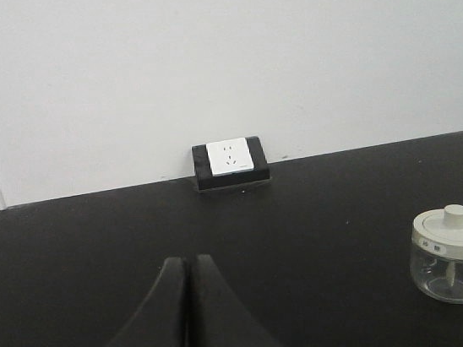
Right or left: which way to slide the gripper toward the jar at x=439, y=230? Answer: I'm going with right.
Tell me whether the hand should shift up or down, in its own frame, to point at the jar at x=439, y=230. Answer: It's down in the gripper's frame.
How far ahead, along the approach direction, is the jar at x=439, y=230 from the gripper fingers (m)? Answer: 0.281 m in the pointing direction.
